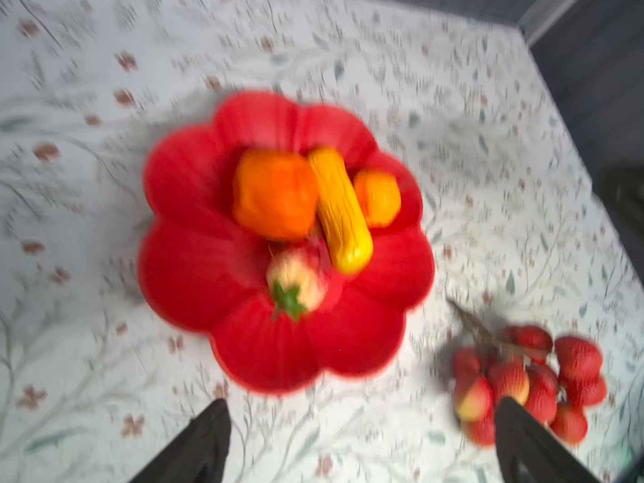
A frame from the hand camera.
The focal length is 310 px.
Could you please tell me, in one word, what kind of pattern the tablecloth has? Floral
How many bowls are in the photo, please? There is one bowl in the photo.
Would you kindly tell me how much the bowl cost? I'm sorry, but I can't tell the bowl's price from the photo.
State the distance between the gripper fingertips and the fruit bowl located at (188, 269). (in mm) 196 millimetres.
